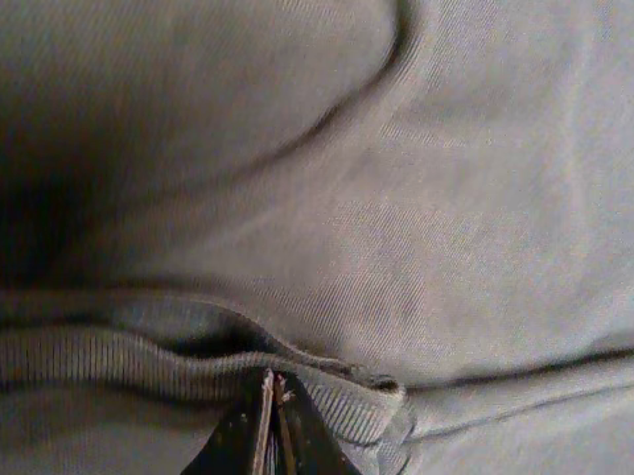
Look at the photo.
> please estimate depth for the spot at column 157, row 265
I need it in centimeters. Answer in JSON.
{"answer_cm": 10.5}
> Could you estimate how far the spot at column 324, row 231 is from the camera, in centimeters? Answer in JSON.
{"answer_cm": 12.4}
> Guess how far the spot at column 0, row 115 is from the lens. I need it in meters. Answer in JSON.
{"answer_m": 0.089}
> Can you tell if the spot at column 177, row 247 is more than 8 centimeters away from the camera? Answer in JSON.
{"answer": true}
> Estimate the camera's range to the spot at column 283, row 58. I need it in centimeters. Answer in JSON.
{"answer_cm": 11.2}
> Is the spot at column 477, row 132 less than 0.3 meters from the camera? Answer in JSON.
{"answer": true}
